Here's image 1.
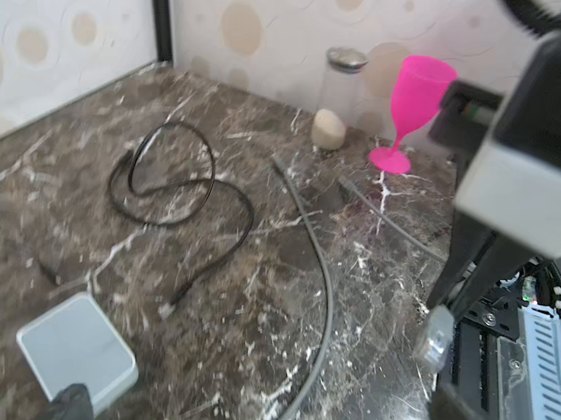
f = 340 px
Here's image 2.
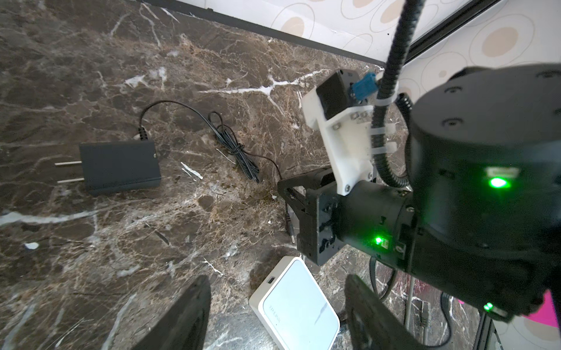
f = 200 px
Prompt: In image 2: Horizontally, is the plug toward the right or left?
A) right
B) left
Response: B)

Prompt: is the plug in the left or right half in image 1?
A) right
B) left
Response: A)

